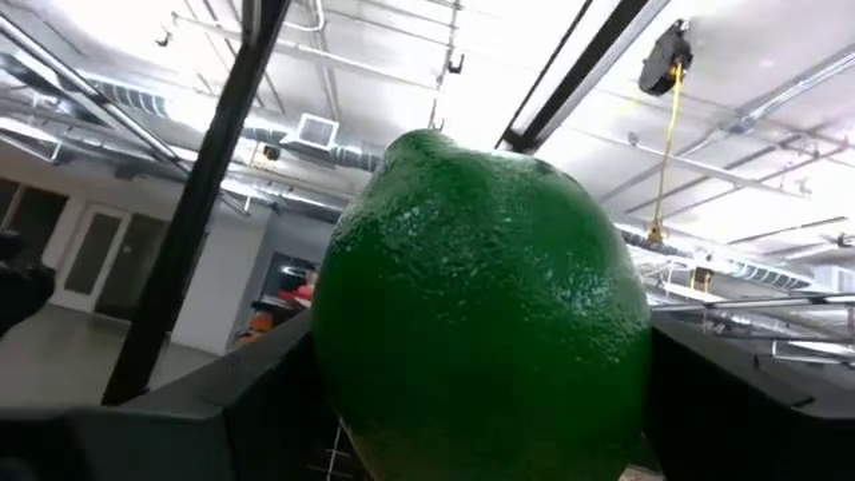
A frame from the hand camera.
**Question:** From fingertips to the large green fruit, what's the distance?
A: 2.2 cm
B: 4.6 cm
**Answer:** B: 4.6 cm

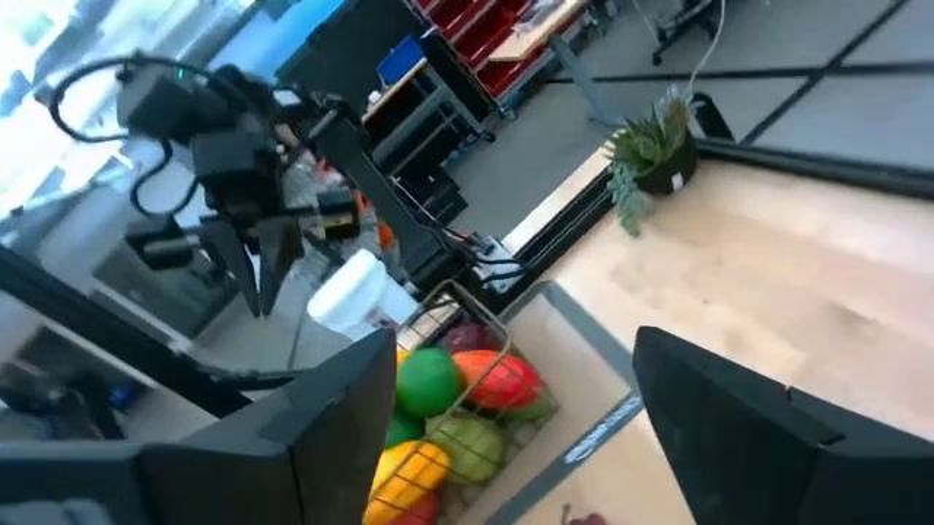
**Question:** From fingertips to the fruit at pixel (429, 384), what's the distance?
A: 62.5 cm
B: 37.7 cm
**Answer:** B: 37.7 cm

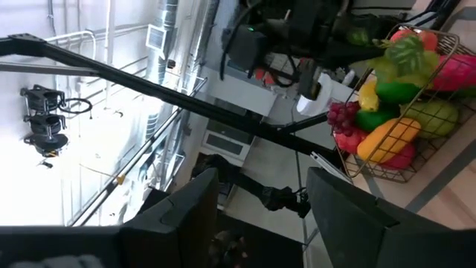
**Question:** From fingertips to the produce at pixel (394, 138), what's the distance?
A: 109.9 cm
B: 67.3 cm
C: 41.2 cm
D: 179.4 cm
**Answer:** C: 41.2 cm

